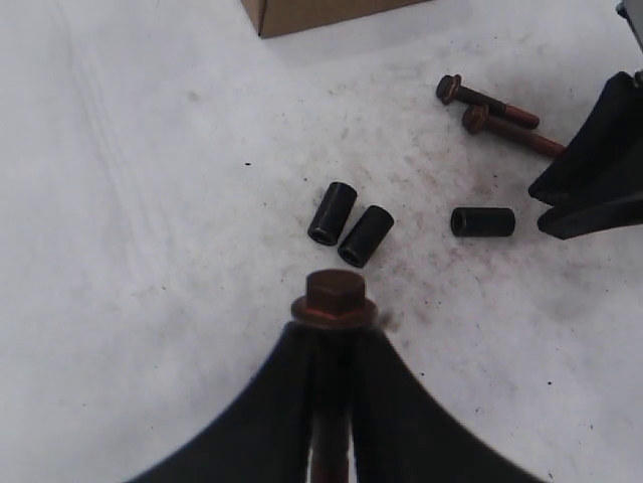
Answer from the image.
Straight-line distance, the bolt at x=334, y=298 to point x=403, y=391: 2.7 centimeters.
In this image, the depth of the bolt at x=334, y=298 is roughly 10.6 centimeters.
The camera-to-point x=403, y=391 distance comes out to 8.5 centimeters.
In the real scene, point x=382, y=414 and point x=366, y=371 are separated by 1.4 centimeters, point to point.
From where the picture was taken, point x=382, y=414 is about 7.8 centimeters away.
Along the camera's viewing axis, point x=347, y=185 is 28.4 centimeters out.
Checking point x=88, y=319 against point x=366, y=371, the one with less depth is point x=366, y=371.
